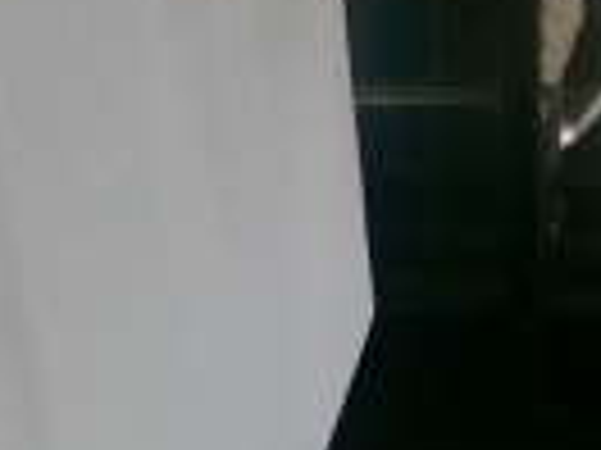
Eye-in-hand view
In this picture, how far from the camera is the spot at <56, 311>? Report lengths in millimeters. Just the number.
193
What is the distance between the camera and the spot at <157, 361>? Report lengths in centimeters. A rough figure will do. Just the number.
25
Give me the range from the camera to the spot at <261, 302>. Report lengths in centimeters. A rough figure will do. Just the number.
33
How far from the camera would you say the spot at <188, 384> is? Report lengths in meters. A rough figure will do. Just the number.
0.27
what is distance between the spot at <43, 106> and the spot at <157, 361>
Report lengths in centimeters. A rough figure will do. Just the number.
9
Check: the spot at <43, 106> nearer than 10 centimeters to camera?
No.
